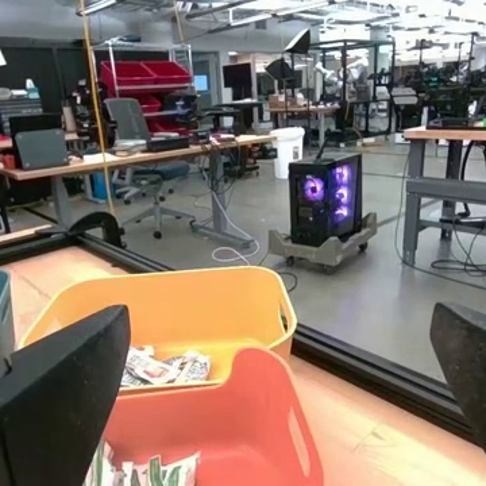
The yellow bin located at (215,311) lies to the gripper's left.
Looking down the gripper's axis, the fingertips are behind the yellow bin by 12 inches.
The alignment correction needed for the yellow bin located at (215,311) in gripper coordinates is 1 inch to the left and 6 inches down.
